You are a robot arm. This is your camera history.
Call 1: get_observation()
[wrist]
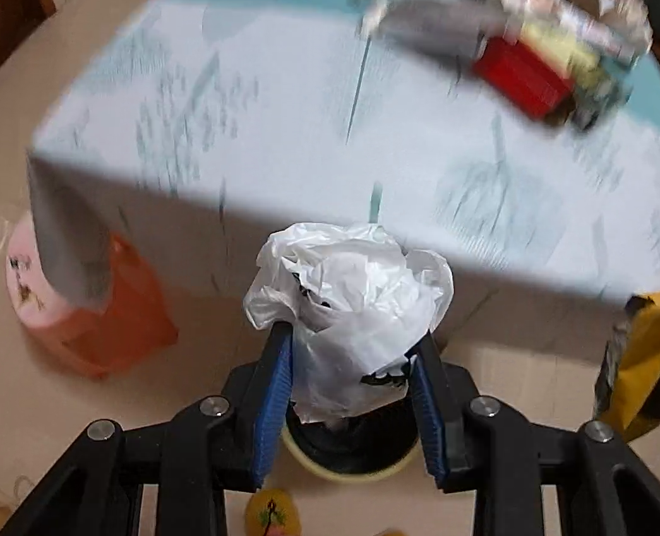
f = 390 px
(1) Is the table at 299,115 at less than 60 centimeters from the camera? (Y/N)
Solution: Y.
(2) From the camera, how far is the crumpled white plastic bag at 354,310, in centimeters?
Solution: Approximately 9.9 centimeters.
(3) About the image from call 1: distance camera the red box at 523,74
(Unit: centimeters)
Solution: Approximately 25.6 centimeters.
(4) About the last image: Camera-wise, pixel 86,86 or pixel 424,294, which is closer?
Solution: Pixel 424,294.
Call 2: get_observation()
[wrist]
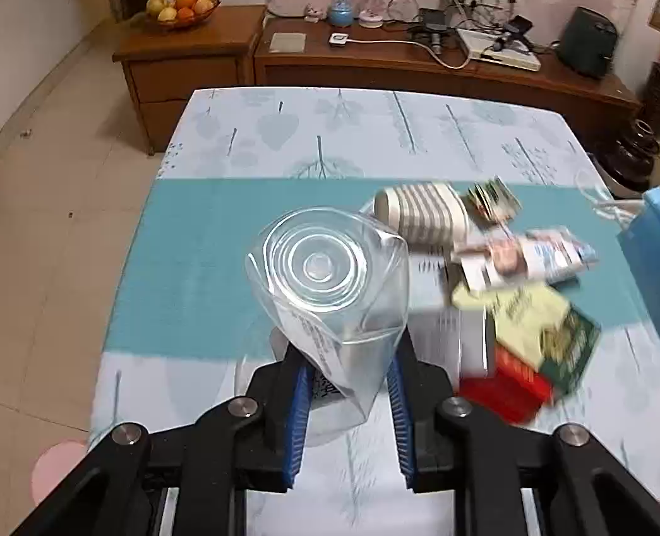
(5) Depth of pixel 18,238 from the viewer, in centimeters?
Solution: Approximately 120.3 centimeters.
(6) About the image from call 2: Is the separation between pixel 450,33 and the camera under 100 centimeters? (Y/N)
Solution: N.
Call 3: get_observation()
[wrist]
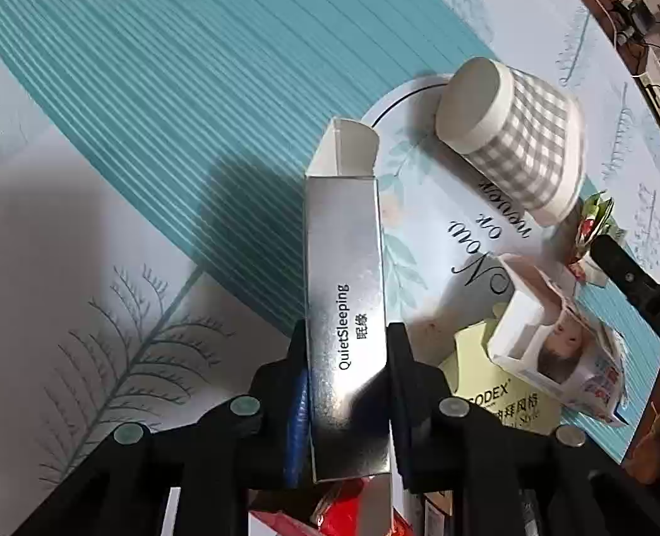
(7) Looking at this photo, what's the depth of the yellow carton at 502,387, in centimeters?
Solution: Approximately 17.9 centimeters.
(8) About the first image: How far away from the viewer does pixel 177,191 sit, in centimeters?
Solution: Approximately 21.8 centimeters.
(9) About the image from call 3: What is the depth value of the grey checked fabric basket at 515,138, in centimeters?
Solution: Approximately 15.8 centimeters.
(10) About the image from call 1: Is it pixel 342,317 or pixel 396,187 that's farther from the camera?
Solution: Pixel 396,187.
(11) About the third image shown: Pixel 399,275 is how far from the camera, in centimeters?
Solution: Approximately 18.8 centimeters.
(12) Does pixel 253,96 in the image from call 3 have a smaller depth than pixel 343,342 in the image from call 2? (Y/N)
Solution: N.
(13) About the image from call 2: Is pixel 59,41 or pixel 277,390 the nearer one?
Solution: Pixel 277,390.
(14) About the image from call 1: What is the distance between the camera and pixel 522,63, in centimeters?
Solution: Approximately 25.3 centimeters.
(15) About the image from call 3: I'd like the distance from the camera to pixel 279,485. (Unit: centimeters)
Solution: Approximately 6.9 centimeters.
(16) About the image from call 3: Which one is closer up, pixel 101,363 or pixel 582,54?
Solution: Pixel 101,363.
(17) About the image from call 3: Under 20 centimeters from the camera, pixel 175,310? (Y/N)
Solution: Y.
